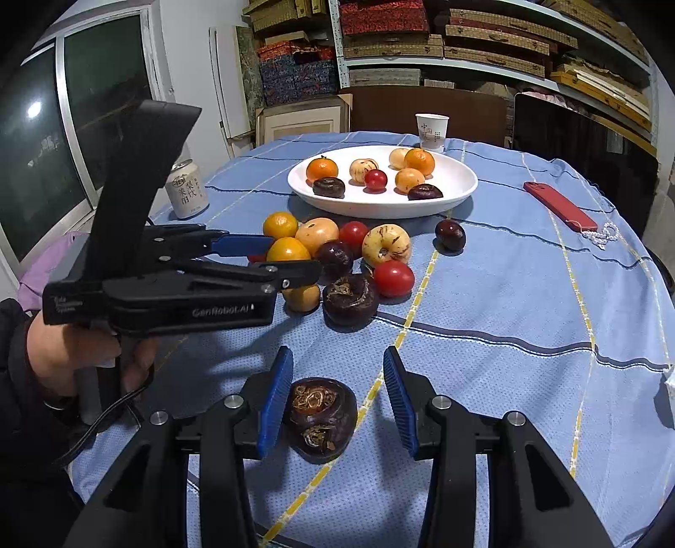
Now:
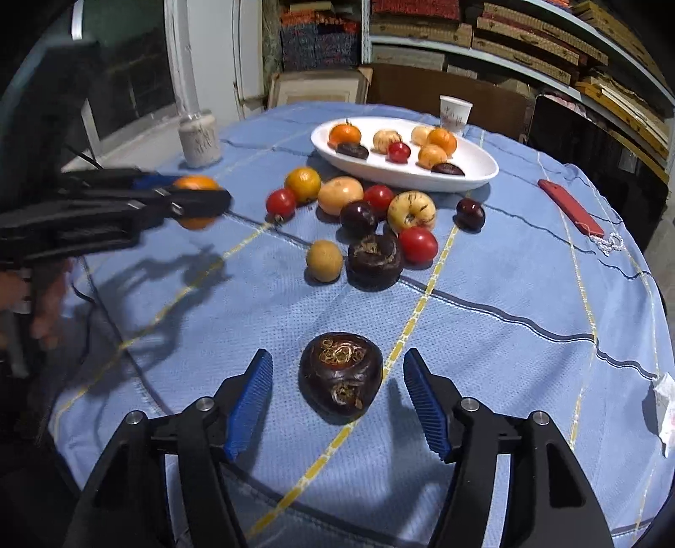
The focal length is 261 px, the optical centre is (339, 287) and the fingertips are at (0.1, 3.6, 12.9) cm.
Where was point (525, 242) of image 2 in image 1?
[513, 253]
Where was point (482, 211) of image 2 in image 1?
[462, 231]
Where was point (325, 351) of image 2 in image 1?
[298, 397]
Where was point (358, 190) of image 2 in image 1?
[333, 229]
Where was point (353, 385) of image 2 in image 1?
[324, 429]
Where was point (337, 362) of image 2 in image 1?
[309, 407]
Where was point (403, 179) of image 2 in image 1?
[380, 209]
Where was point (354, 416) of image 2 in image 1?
[332, 456]
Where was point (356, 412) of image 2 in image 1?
[330, 453]
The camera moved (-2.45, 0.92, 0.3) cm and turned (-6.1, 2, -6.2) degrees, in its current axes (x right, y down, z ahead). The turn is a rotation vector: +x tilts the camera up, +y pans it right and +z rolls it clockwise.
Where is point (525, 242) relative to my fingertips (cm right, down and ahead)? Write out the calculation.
In image 1: (513, 253)
Lens distortion: too large to triangulate
Depth by eye ≈ 22.0 cm
Right of the camera ≈ 19.5 cm
Down from the camera ≈ -4.7 cm
Offset = (right, down, depth) - fingertips = (19.5, -4.7, 22.0) - (0.1, 3.6, 12.9) = (19.4, -8.3, 9.1) cm
Between the fingers? no
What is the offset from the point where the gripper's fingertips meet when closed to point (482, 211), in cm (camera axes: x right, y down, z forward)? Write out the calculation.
In image 1: (462, 231)
Lens distortion: too large to triangulate
Depth by eye ≈ 21.5 cm
Right of the camera ≈ 13.8 cm
Down from the camera ≈ -7.3 cm
Offset = (right, down, depth) - fingertips = (13.8, -7.3, 21.5) - (0.1, 3.6, 12.9) = (13.7, -10.9, 8.6) cm
Between the fingers? no
